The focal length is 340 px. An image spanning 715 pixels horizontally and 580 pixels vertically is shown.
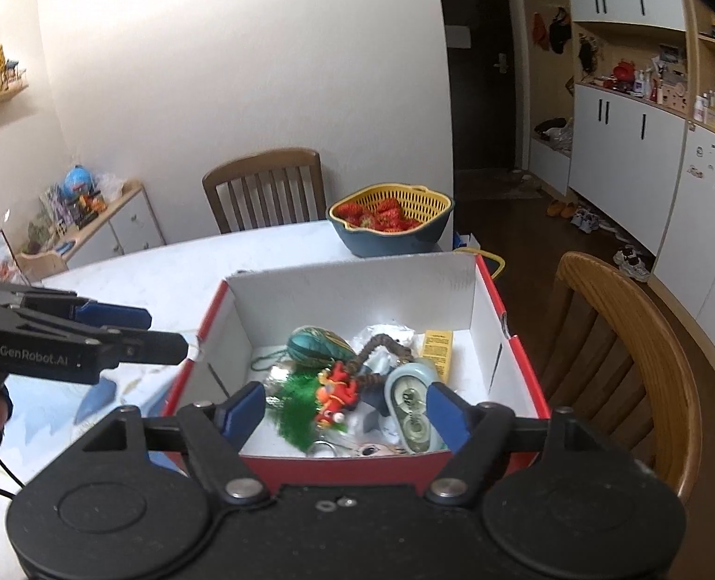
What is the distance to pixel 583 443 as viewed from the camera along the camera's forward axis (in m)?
0.072

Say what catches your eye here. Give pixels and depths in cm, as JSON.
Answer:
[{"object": "red-and-white cardboard box", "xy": [491, 288], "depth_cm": 30.8}]

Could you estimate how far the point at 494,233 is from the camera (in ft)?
6.912

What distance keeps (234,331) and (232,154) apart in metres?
1.100

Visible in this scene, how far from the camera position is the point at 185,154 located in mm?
1212

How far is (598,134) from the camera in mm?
1683

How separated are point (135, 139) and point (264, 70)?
0.609m

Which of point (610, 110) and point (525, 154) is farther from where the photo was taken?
point (525, 154)

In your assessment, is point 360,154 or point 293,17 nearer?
point 293,17

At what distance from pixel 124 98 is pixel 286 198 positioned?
84.8 cm

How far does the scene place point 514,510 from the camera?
0.150 feet

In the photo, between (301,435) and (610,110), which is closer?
(301,435)

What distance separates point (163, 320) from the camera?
20.04 inches

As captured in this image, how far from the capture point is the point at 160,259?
0.687 metres

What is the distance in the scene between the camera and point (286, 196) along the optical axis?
1308 millimetres

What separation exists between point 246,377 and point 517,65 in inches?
125.89

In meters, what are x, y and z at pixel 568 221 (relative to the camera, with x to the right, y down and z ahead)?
(1.523, -0.515, 2.151)

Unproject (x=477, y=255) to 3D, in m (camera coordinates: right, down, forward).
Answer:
(0.126, -0.036, 0.350)
